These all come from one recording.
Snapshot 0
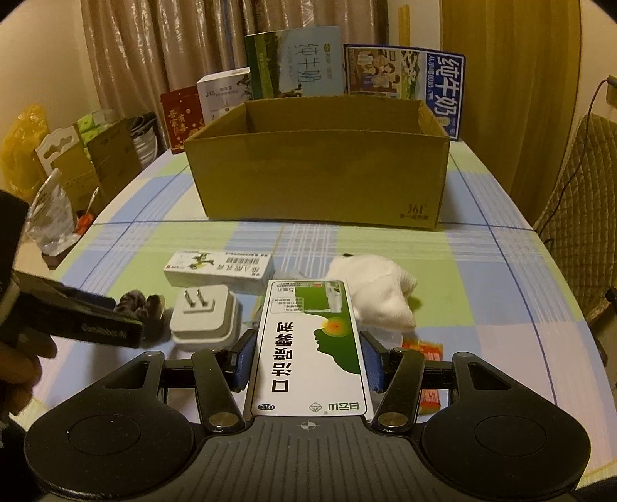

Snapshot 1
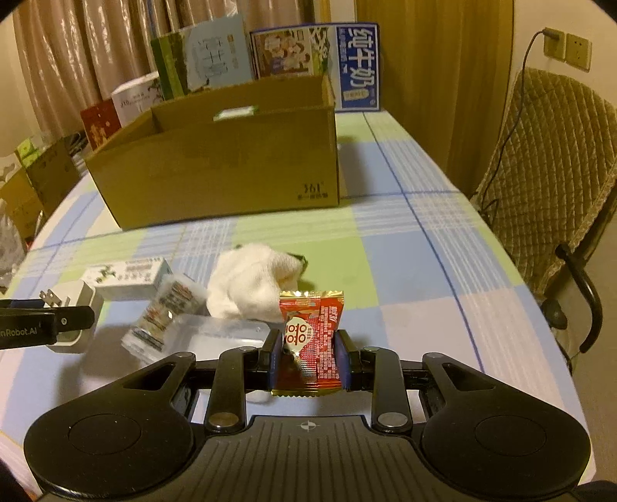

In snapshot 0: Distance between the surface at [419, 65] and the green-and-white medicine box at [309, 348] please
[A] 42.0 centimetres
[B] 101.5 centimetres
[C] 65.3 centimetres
C
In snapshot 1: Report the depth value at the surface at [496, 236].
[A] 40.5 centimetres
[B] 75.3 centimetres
B
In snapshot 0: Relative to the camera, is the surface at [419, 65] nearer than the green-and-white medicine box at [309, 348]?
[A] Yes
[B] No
B
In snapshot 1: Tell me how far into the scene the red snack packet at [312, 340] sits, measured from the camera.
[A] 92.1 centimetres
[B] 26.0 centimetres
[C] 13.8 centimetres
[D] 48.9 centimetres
C
